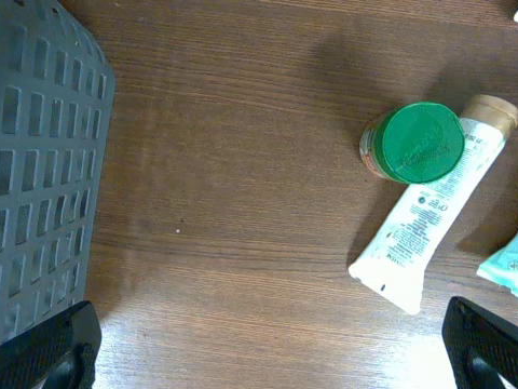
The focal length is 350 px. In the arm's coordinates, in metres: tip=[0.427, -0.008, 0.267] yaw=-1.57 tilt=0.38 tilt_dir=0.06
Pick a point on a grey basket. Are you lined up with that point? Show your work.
Grey basket: at (22, 77)
Going straight down, the gripper lands at: (280, 207)
Offset right in the picture ≈ -0.150 m
Offset up in the picture ≈ 0.093 m
Picture right, in the arm's axes = (cos(yaw), sin(yaw)) = (cos(-1.57), sin(-1.57)) = (0.001, -1.000)
Picture up, in the arm's axes = (-sin(yaw), cos(yaw)) = (1.000, 0.001)
Move = offset right × picture right + offset up × picture up = -0.150 × (0.001, -1.000) + 0.093 × (1.000, 0.001) = (0.093, 0.150) m
Goal = tip + move = (0.427, -0.008) + (0.093, 0.150) = (0.520, 0.142) m
Distance to move = √(0.093² + 0.150²) = 0.176 m
Lined up (within 0.02 m)? 0.176 ≥ 0.02, so no
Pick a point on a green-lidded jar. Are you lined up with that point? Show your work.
Green-lidded jar: at (413, 139)
Going straight down, the gripper lands at: (280, 207)
Offset right in the picture ≈ 0.106 m
Offset up in the picture ≈ 0.065 m
Picture right, in the arm's axes = (cos(yaw), sin(yaw)) = (cos(-1.57), sin(-1.57)) = (0.001, -1.000)
Picture up, in the arm's axes = (-sin(yaw), cos(yaw)) = (1.000, 0.001)
Move = offset right × picture right + offset up × picture up = 0.106 × (0.001, -1.000) + 0.065 × (1.000, 0.001) = (0.065, -0.106) m
Goal = tip + move = (0.427, -0.008) + (0.065, -0.106) = (0.492, -0.114) m
Distance to move = √(0.065² + (-0.106)²) = 0.124 m
Lined up (within 0.02 m)? 0.124 ≥ 0.02, so no
